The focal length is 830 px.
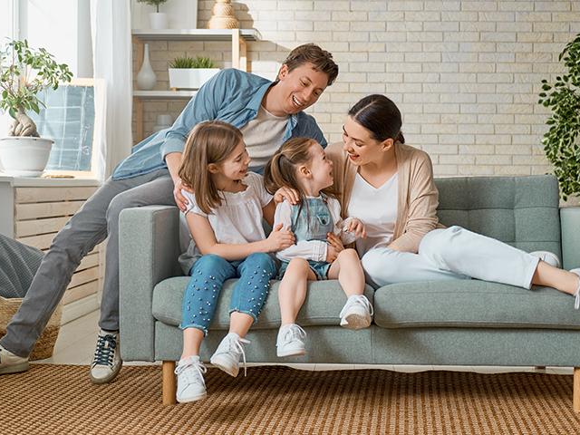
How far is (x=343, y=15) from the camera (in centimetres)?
604

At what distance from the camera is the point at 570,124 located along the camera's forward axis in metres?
5.72

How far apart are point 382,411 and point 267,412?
35 centimetres

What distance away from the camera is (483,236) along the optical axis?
2.49 metres

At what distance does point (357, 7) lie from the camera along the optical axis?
603cm

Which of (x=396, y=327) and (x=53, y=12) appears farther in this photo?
(x=53, y=12)

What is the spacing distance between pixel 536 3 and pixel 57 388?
4.59 meters

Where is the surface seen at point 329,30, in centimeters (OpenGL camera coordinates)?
(29, 136, -605)

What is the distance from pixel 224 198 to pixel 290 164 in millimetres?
246

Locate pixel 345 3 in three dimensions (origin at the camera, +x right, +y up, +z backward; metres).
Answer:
(0.40, 1.55, -6.03)

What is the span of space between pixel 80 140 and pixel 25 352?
6.94 ft

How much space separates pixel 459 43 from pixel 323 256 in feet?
12.5

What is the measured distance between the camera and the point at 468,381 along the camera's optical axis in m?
2.95

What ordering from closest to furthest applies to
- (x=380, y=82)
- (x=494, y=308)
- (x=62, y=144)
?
(x=494, y=308) < (x=62, y=144) < (x=380, y=82)

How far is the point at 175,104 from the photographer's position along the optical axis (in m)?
6.14

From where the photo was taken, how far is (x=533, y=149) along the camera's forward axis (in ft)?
20.0

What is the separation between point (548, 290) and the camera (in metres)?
2.43

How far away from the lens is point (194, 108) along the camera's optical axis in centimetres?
304

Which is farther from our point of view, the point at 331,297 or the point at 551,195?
the point at 551,195

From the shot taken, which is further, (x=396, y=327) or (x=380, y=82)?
(x=380, y=82)

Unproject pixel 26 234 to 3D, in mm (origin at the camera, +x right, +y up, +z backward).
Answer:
(-1190, -76, -3798)

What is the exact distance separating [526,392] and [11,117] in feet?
9.75

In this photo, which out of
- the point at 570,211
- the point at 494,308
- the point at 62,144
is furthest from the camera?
the point at 62,144
